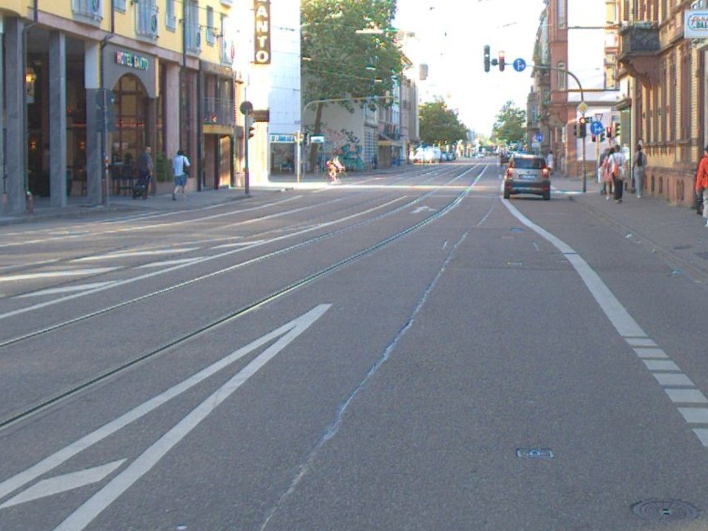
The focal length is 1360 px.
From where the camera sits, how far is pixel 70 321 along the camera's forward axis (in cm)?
1353

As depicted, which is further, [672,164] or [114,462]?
[672,164]

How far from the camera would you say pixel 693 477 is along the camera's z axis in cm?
668

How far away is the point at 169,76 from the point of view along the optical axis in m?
54.4

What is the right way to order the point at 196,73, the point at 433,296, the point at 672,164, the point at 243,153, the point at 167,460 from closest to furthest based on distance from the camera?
the point at 167,460, the point at 433,296, the point at 672,164, the point at 196,73, the point at 243,153

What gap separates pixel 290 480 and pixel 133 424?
1698 mm

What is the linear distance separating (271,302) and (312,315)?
1.44 metres

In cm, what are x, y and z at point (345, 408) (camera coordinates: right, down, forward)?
(-5, 85, 857)

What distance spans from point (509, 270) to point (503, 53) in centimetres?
4069

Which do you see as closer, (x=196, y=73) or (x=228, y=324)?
(x=228, y=324)

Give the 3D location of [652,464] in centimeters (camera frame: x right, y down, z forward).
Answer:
(155, 99, 697)

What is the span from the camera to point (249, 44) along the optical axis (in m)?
68.3

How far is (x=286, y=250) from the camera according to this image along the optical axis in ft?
73.6

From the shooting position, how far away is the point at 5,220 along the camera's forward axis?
114ft

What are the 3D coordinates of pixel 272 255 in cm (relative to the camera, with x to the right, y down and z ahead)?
(-123, -14, 2120)

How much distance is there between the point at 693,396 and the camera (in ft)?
29.3

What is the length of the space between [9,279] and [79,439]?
36.3 feet

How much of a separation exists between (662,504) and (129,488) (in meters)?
2.51

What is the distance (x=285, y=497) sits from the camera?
6.49 m

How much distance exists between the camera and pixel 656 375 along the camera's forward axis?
384 inches

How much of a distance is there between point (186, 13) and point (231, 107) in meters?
6.58

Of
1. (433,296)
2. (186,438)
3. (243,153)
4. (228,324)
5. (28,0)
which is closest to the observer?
(186,438)

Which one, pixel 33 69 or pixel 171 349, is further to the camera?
pixel 33 69
